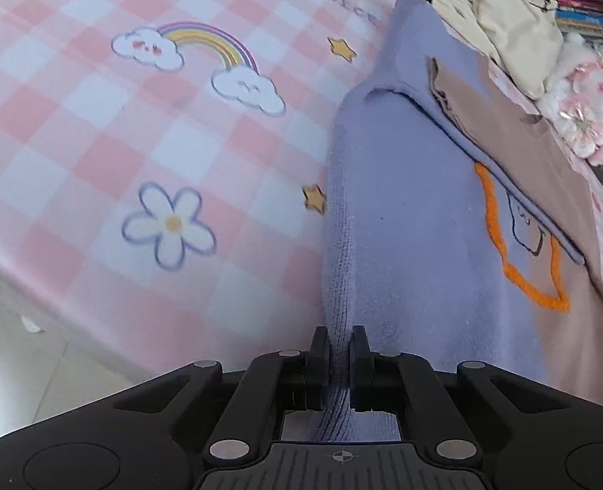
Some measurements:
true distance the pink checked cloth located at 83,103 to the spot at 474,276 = 232 millimeters
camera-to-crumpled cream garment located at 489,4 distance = 413 millimeters
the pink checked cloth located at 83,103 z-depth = 149 millimeters
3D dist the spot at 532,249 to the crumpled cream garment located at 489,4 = 369 millimeters
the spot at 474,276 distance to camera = 217 millimeters
